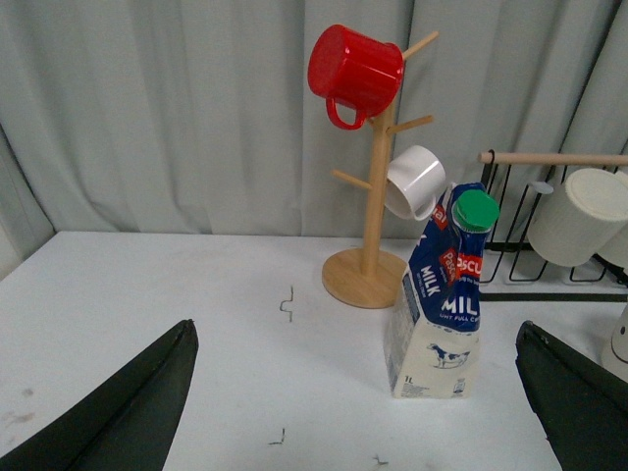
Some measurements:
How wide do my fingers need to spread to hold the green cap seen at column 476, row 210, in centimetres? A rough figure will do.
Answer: Approximately 3 centimetres.
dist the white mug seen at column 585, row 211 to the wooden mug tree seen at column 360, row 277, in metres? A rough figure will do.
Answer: 0.26 metres
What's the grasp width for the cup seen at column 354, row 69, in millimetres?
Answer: Something like 91 millimetres.
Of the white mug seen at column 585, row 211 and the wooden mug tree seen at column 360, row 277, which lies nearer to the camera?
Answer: the white mug
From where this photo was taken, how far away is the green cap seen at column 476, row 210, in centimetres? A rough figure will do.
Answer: Roughly 28 centimetres.
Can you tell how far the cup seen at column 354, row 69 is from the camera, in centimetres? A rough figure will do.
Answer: Estimated at 35 centimetres.
